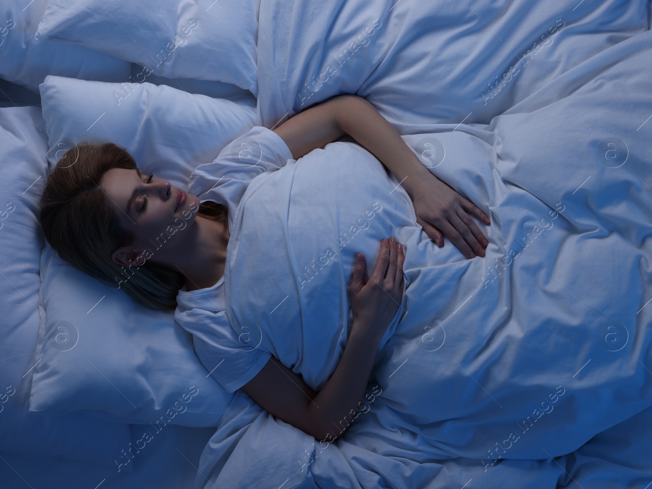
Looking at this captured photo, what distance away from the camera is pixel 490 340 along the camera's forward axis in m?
1.08

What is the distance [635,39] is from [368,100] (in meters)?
0.66

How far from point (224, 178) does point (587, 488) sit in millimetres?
1124

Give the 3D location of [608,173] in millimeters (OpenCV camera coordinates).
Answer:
(605, -153, 1038)

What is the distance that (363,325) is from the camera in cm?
113

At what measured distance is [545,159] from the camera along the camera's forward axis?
3.58 feet

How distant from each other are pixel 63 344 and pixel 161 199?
39 cm

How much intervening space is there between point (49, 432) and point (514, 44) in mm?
1477

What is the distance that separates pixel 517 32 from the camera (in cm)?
127

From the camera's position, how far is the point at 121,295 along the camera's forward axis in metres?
1.23

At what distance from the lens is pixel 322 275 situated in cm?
114

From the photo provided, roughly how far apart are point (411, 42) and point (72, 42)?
2.88ft

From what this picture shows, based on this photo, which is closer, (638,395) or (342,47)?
(638,395)

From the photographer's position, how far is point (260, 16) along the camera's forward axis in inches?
55.3

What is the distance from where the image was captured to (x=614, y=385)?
1.00 m

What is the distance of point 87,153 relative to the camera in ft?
3.94

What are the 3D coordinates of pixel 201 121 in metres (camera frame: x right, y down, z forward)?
(-0.33, -0.33, 1.33)

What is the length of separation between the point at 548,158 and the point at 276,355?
783 millimetres

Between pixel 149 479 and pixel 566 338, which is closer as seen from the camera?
pixel 566 338

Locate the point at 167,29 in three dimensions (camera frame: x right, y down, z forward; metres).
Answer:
(-0.42, -0.57, 1.31)

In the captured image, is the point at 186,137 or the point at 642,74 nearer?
the point at 642,74
